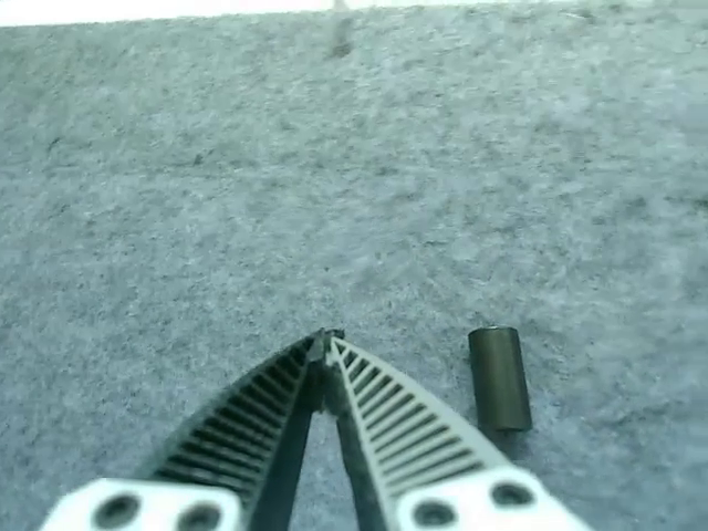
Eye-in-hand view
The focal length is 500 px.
In the real scene, pixel 9,51 and pixel 53,218 are separated by 13.7 cm, point to point.
The depth of pixel 103,91 is 27.5 cm.
From the viewpoint of this photo, pixel 581,97 is 21.9 cm away.
The photo places pixel 53,218 at a depth of 24.7 cm.
Pixel 674,427 is at a depth of 16.5 cm.
Checking pixel 304,320 against pixel 9,51, the farther from the camera turns out to be pixel 9,51.
